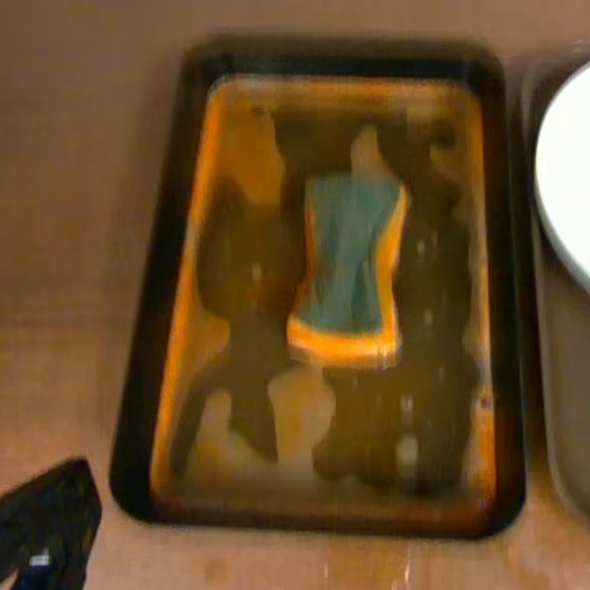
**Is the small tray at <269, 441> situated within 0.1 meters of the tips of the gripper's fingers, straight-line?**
no

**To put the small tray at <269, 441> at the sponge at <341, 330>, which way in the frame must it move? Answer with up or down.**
up

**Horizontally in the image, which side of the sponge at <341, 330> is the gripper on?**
right

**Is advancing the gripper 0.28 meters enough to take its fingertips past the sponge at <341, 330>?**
yes

